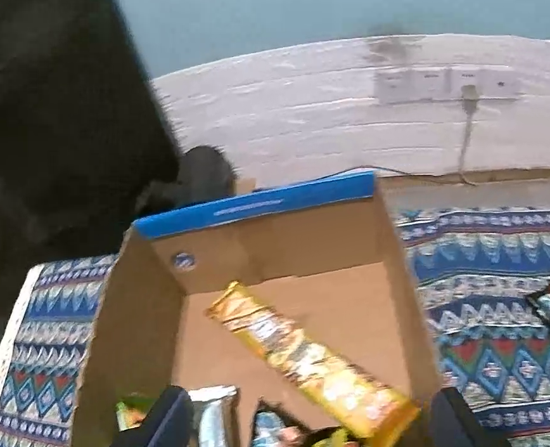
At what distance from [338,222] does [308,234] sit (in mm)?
29

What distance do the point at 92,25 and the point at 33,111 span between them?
23.7cm

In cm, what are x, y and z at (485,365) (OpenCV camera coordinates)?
(16.0, 10.4, 25.1)

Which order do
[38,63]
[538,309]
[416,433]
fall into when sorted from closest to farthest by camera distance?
[416,433] → [538,309] → [38,63]

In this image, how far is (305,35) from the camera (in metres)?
0.743

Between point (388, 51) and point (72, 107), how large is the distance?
2.003 feet

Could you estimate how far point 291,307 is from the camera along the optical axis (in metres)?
0.358

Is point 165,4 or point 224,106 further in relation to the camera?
point 224,106

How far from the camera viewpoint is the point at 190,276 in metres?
0.383

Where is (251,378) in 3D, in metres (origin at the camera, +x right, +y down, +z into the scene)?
(-0.022, 0.131, 0.315)

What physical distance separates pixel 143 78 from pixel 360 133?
51.1cm

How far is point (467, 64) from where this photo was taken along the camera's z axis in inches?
28.67

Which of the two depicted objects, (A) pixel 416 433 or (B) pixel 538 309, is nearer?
(A) pixel 416 433

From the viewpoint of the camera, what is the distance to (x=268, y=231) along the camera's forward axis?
34.2cm

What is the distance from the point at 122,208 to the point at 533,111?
938mm

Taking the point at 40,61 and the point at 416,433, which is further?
the point at 40,61

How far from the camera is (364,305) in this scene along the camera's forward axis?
338mm

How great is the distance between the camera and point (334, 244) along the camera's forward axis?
1.149 ft

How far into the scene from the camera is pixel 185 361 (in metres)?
0.341

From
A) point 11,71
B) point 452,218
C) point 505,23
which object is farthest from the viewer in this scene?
point 505,23

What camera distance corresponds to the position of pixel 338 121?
2.864 feet

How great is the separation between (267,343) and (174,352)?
111 mm

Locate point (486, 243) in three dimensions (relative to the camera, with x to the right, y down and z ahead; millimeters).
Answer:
(203, 13, 338)
